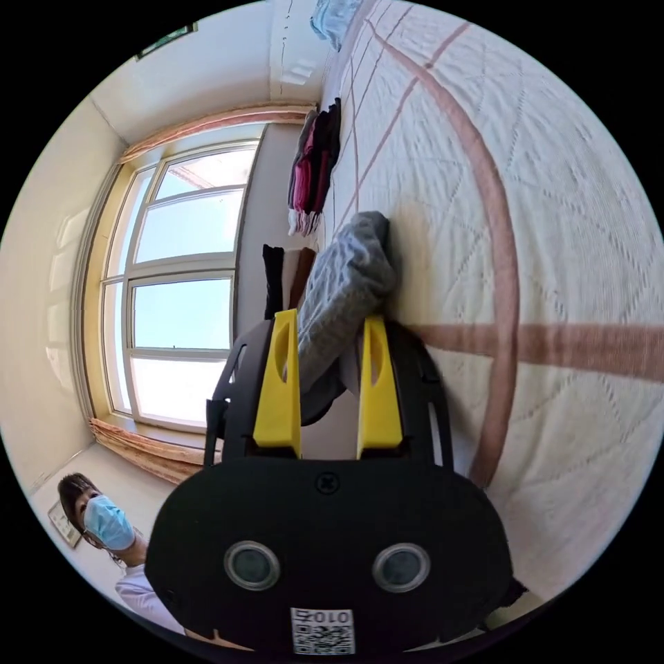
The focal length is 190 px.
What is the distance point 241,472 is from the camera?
0.148 feet

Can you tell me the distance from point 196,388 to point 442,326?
1802 millimetres

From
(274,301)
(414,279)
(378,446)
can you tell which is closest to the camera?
(378,446)

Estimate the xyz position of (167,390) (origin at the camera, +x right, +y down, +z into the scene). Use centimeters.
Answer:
(-146.5, 44.4, 129.7)

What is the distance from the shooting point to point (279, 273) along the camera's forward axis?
30.62 inches

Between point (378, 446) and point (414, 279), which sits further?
point (414, 279)

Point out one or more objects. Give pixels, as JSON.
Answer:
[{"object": "gray shorts", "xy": [346, 291]}]

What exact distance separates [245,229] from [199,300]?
673 mm

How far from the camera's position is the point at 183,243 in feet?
4.046

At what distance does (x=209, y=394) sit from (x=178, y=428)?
473mm

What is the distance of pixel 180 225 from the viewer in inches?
47.71

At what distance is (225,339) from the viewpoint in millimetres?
1399

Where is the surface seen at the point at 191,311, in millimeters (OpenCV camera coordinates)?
(-1152, -232, 1323)

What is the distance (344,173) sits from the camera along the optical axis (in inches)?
12.60

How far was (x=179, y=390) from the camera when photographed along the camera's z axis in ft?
4.357

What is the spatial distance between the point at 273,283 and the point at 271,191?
3.161ft

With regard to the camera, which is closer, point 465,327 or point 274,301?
point 465,327

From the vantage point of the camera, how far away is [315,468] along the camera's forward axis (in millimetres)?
47
